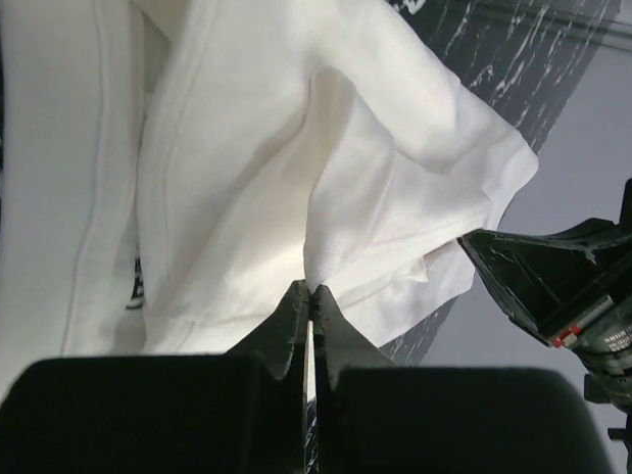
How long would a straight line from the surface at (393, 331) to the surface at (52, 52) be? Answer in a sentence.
The straight-line distance between the surface at (393, 331) and the surface at (52, 52) is 13.2 inches.
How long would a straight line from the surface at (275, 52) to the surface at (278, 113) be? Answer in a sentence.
The straight-line distance between the surface at (275, 52) and the surface at (278, 113) is 0.8 inches.
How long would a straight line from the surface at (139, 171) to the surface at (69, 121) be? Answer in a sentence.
The straight-line distance between the surface at (139, 171) and the surface at (69, 121) is 0.8 inches.
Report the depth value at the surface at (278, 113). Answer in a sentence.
The distance from the camera to the surface at (278, 113) is 5.4 inches.
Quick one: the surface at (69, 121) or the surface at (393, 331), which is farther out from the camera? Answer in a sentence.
In this photo, of the surface at (393, 331) and the surface at (69, 121), the more distant one is the surface at (393, 331).
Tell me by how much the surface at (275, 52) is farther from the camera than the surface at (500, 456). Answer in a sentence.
The range offset of the surface at (275, 52) beyond the surface at (500, 456) is 3.6 inches.
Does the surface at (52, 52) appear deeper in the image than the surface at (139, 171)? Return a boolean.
false
